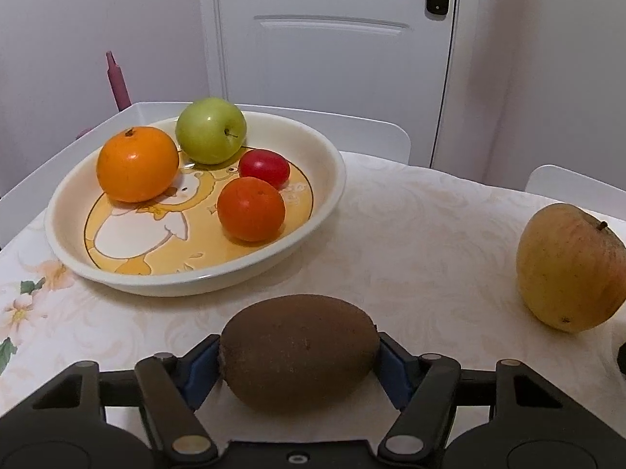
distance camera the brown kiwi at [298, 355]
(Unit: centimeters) 12 cm
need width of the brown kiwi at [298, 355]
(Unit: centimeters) 6 cm
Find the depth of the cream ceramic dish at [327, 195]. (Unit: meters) 0.21 m
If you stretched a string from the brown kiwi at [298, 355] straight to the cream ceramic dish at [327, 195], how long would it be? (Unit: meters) 0.11 m
